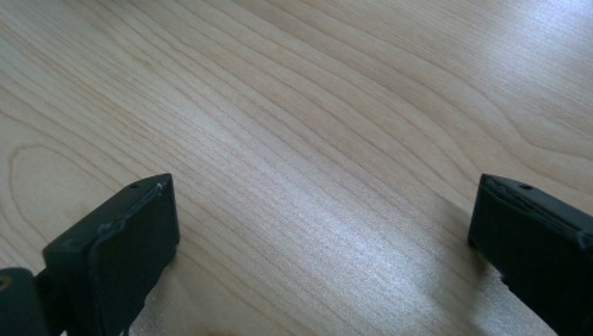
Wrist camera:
I'd like the distance from the camera to the point at (123, 247). I need it in centimeters.

6.1 centimetres.

Checking: how far is the point at (158, 128) from my camera right now? I need it in centimeters.

11.7 centimetres.

Depth estimate for the point at (508, 293), please. I need it in centimeters.

9.0 centimetres.

the depth at the point at (245, 30)? I need it in centimeters.

14.1 centimetres.

How far is the point at (490, 177) from me, looking through this camera? I need it in centimeters.

7.8 centimetres.

Which one is farther, camera-wise: the point at (171, 291) or the point at (428, 97)?

The point at (428, 97).

